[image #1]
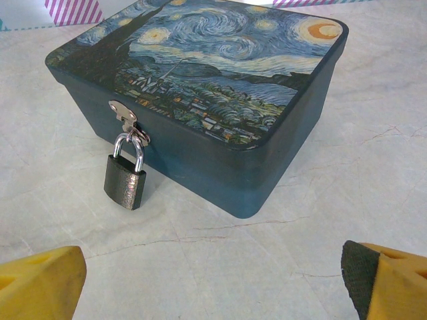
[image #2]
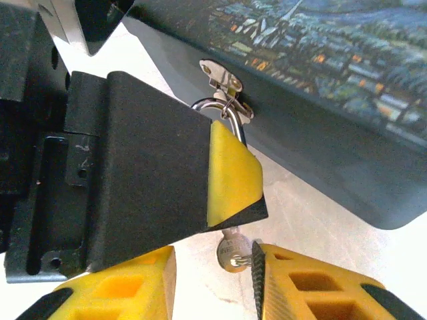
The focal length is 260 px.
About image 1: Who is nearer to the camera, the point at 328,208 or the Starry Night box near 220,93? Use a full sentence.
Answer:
Of the point at 328,208 and the Starry Night box near 220,93, the shallower in depth is the Starry Night box near 220,93.
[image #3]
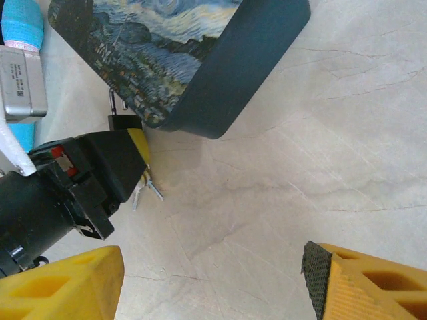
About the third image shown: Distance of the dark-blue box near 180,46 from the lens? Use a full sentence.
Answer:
The camera sees the dark-blue box near 180,46 at a depth of 14.6 cm.
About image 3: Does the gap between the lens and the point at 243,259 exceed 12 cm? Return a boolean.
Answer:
True
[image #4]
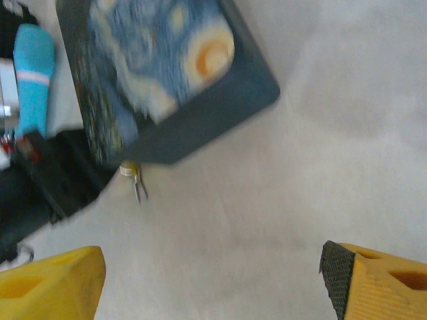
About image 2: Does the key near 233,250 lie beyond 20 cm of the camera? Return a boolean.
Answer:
False
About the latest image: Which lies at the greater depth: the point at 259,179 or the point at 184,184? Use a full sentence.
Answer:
Depth comparison of the point at 259,179 and the point at 184,184: the farther is the point at 184,184.
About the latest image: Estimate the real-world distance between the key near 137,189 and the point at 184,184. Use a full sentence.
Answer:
Measured point to point, the key near 137,189 and the point at 184,184 are 5.8 cm apart.
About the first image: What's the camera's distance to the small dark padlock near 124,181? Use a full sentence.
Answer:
Along the camera's viewing axis, the small dark padlock near 124,181 is 17.2 cm out.
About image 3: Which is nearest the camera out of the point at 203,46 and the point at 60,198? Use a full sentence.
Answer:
Checking the point at 203,46 against the point at 60,198, the one with less depth is the point at 203,46.
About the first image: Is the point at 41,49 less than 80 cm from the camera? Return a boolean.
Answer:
True
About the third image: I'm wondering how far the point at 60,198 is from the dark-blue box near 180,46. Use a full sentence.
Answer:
The real-world distance between the dark-blue box near 180,46 and the point at 60,198 is approximately 12.2 cm.
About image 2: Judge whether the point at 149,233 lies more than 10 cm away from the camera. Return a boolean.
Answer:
False
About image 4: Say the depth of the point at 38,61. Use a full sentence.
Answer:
By my estimate, the point at 38,61 is 33.4 cm from the camera.
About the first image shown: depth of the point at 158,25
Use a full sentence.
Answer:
By my estimate, the point at 158,25 is 19.2 cm from the camera.
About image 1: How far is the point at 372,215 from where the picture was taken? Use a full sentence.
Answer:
The point at 372,215 appears at a camera distance of 16.5 cm.
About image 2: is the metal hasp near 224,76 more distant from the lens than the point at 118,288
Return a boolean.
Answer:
True
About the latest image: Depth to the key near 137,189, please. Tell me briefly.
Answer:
The depth of the key near 137,189 is 26.2 cm.
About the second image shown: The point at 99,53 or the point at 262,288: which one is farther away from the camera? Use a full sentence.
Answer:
Checking the point at 99,53 against the point at 262,288, the farther from the camera turns out to be the point at 99,53.
